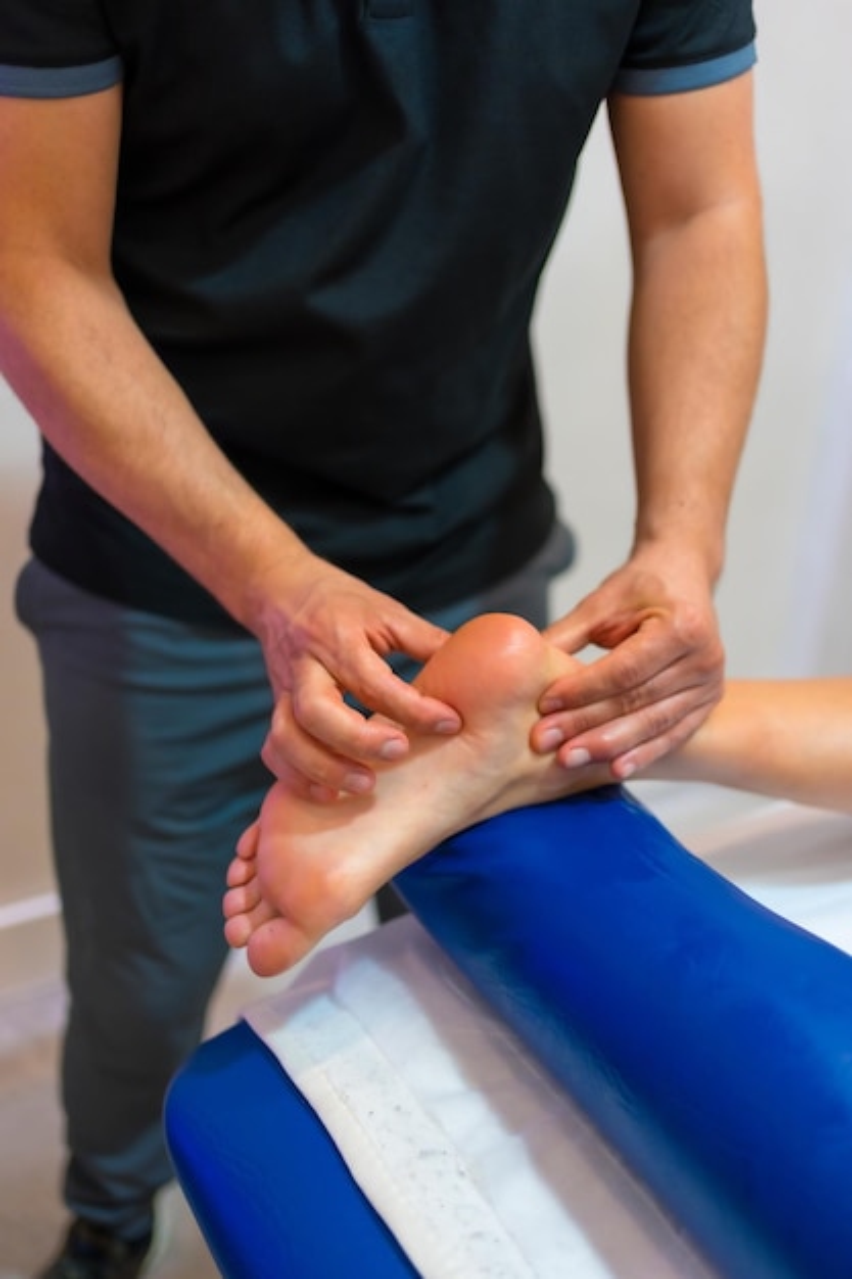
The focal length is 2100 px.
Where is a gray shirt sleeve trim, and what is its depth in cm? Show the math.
Pixel: (685, 74)
Endpoints: (613, 88), (756, 60)
Apparent size = sqrt((756 - 613)**2 + (88 - 60)**2) = 146 px
Physical size ~ 11.5 cm
Distance from the camera = focal length * physical size / apparent size = 2100 * 11.5 / 146 = 165.4 cm
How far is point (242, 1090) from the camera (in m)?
1.459
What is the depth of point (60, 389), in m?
1.541
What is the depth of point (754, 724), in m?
1.703
